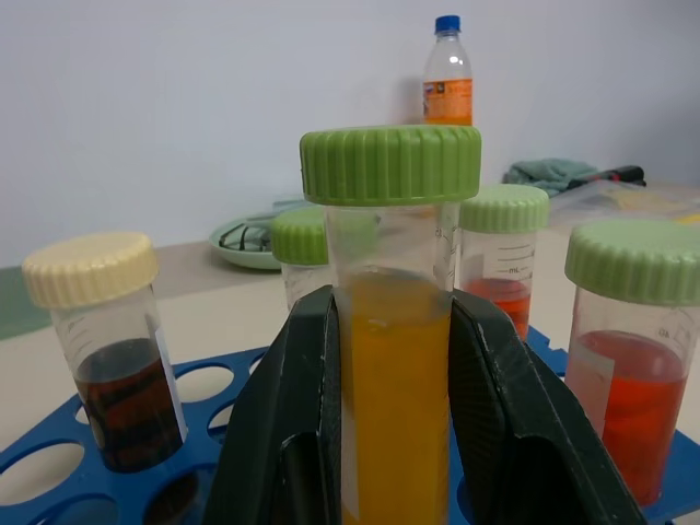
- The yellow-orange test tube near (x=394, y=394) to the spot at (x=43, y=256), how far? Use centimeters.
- Looks like 10.6 cm.
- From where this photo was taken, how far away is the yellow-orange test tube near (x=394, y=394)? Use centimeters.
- 8.4 cm from the camera.
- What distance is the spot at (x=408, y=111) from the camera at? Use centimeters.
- 61.5 cm or so.
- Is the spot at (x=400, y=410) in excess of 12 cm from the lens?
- nope
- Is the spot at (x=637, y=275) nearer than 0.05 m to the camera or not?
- nope
